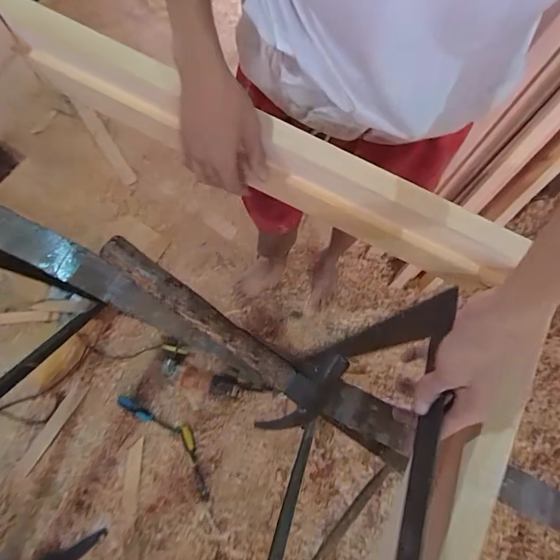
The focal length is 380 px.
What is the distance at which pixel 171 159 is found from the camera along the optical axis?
1.44 meters

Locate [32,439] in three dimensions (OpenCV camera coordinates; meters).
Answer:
(-0.791, 0.511, 1.204)

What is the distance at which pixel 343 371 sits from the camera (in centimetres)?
46.4

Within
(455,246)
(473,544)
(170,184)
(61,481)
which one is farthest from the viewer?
(170,184)

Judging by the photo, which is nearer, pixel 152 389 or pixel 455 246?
pixel 455 246

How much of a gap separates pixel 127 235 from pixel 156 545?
1.00m

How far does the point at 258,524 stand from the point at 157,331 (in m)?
0.69

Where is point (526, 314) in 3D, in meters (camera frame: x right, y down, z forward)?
(0.197, 0.028, 0.302)

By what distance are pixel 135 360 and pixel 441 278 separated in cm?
109.7

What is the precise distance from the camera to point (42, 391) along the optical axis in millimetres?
1227

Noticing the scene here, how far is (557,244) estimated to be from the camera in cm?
30.0

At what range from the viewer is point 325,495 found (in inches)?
46.80

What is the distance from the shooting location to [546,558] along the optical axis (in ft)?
3.65

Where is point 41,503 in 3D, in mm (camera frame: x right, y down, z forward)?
(-737, 691, 1163)

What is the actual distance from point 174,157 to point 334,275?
2.461 feet

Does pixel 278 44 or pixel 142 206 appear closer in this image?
pixel 278 44

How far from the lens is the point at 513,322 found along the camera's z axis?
30.6 centimetres

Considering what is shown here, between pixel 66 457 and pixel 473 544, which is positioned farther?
pixel 66 457

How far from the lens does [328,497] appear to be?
3.907ft

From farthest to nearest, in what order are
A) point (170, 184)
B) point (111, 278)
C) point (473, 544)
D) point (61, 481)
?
1. point (170, 184)
2. point (61, 481)
3. point (111, 278)
4. point (473, 544)

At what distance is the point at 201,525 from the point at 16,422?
67.6cm

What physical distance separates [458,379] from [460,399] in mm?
22

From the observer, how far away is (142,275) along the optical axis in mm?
465
